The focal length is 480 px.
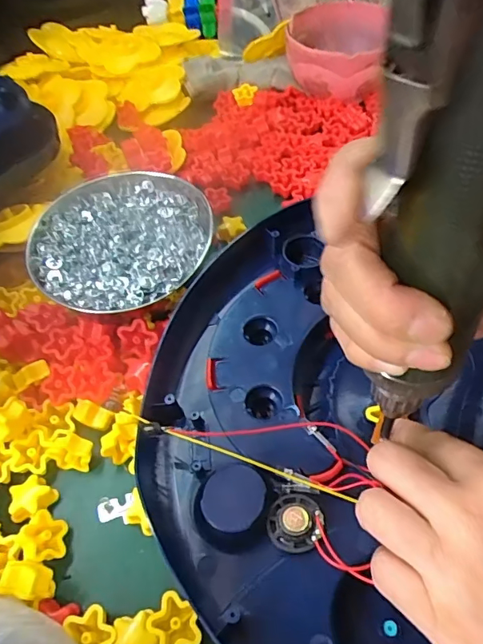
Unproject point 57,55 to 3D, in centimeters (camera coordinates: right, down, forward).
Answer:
(-20.1, -29.1, 52.2)

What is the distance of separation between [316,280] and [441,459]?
149mm

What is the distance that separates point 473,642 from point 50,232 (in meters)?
0.34

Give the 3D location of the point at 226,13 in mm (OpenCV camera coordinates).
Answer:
(-18, -384, 594)

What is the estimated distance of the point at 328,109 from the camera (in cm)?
48.2

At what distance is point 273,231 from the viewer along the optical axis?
33.1 centimetres

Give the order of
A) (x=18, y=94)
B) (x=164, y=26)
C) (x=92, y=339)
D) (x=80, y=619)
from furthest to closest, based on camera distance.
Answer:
1. (x=164, y=26)
2. (x=18, y=94)
3. (x=92, y=339)
4. (x=80, y=619)

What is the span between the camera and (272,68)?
0.50 meters

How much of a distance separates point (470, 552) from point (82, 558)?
19.7 centimetres

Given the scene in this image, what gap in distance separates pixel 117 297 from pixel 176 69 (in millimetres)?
325

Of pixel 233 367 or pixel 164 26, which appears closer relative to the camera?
pixel 233 367

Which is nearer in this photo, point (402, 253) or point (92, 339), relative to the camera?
point (402, 253)

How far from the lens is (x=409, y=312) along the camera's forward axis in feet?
0.51

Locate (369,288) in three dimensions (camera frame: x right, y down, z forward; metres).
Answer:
(0.042, -0.011, 0.156)

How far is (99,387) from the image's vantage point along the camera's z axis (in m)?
0.29

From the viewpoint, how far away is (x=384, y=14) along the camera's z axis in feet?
1.67

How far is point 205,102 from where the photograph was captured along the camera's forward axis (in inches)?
19.59

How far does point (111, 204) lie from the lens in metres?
0.37

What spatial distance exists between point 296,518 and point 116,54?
1.599 feet

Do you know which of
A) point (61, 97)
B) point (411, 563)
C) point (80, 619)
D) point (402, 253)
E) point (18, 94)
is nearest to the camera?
point (402, 253)

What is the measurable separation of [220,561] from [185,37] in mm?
545

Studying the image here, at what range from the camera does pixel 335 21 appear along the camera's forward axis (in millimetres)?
507

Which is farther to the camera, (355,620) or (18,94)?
(18,94)
